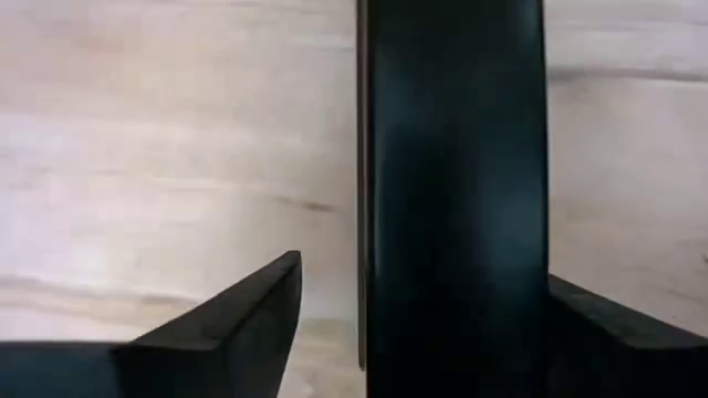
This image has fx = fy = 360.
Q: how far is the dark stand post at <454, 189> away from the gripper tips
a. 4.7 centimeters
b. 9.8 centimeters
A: a.
